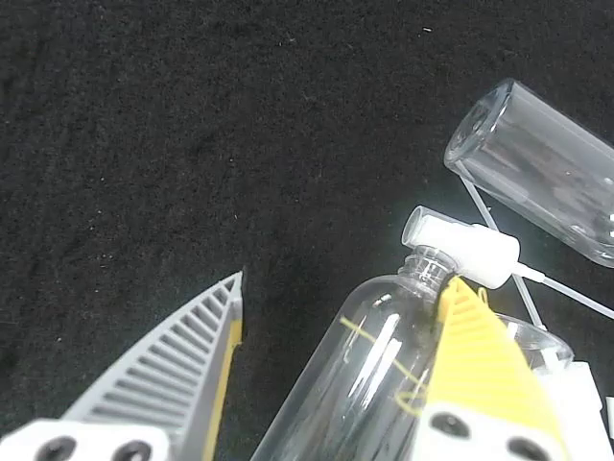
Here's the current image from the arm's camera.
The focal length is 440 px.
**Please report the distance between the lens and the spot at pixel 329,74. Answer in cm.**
The camera is separated from the spot at pixel 329,74 by 19.9 centimeters.

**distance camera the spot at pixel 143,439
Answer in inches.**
From where the picture was taken, the spot at pixel 143,439 is about 2.8 inches away.

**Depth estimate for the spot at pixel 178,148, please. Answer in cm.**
Relative to the camera, the spot at pixel 178,148 sits at a depth of 18.0 centimeters.

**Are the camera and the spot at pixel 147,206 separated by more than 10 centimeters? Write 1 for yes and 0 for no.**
1

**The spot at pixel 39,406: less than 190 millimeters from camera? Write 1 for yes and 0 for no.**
1

